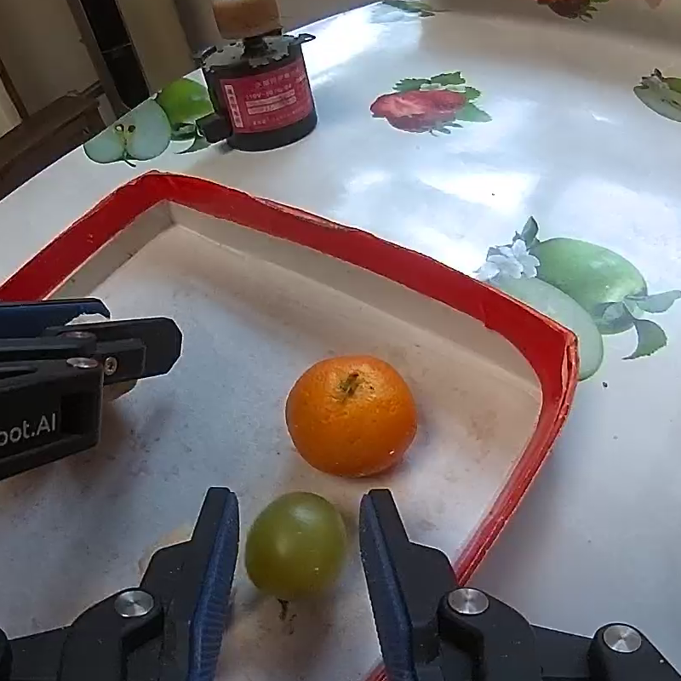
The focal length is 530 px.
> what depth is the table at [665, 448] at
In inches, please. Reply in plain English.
Close to 5.2 inches.
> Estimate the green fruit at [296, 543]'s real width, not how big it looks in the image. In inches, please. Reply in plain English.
Around 1.0 inches across.
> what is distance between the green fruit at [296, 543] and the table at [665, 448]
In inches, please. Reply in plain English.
My estimate is 4.6 inches.
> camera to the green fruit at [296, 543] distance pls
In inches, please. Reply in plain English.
The green fruit at [296, 543] sits about 4.5 inches away.
